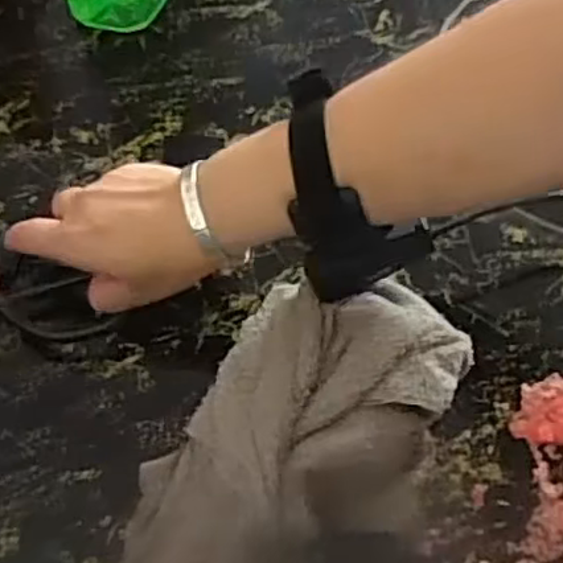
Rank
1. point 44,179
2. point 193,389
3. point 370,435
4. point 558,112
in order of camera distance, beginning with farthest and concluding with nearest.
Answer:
point 44,179
point 193,389
point 370,435
point 558,112

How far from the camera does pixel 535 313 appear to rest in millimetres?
507

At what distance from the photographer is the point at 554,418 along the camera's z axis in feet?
1.55

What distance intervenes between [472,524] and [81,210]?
0.894 ft

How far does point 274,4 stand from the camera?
62.4cm

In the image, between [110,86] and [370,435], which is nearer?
[370,435]

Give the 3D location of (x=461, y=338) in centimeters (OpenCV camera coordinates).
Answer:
(9.9, 3.2, 45.6)

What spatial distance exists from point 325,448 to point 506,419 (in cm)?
12.5

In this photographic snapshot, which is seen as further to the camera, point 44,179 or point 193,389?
point 44,179

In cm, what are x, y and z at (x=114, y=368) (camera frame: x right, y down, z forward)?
(-10.2, 5.3, 50.0)

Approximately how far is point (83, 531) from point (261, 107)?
0.30 m

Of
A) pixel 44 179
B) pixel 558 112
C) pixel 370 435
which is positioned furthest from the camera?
pixel 44 179

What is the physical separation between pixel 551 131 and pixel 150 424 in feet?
0.90

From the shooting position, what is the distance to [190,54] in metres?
0.60

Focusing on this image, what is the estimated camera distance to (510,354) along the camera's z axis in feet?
1.63

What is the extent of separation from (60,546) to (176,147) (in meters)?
0.27

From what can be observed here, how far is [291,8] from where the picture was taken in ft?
2.04

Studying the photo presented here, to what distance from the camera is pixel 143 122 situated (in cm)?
58.0

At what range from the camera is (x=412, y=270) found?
522 millimetres

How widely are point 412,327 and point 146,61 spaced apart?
0.969 ft

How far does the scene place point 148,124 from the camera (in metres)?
0.58

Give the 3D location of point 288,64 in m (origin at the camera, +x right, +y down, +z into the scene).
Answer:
(0.005, -0.157, 0.598)

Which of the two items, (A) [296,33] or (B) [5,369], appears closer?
(B) [5,369]
